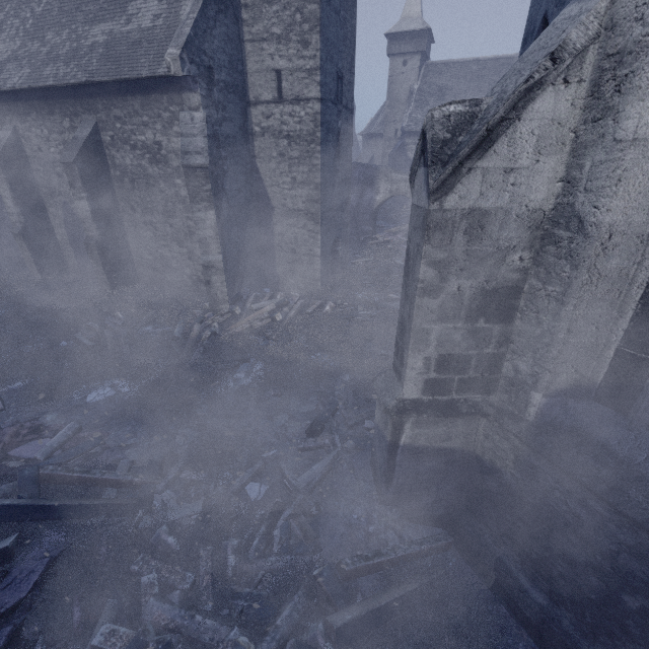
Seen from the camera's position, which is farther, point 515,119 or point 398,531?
point 398,531

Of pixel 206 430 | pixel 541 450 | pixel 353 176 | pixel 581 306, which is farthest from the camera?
pixel 353 176

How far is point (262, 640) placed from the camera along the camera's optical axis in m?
3.48

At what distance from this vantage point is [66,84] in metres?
9.73

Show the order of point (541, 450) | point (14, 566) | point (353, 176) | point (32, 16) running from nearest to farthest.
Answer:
point (541, 450) < point (14, 566) < point (32, 16) < point (353, 176)

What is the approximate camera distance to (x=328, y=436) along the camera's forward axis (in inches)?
249

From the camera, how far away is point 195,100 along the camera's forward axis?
8.94 m

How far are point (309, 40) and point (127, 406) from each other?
10.9 metres

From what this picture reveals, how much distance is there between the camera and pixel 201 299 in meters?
11.9

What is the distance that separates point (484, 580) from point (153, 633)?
13.4ft

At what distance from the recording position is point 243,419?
22.8ft

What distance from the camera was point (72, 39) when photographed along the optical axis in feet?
33.6

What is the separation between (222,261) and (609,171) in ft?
29.1

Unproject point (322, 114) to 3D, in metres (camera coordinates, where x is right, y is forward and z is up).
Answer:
(-0.05, 10.27, 6.66)

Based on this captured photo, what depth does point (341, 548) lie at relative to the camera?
4414mm

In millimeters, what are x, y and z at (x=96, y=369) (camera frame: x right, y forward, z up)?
(-5500, 7840, -1090)

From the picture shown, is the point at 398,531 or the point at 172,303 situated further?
the point at 172,303

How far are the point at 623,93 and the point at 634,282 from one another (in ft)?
4.80

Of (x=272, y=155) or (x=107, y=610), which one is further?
(x=272, y=155)

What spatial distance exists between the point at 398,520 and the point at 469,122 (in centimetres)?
502

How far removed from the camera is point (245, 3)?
375 inches

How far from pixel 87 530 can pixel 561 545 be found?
6049mm

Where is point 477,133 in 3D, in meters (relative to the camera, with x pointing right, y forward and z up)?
(1.23, 2.61, 1.54)
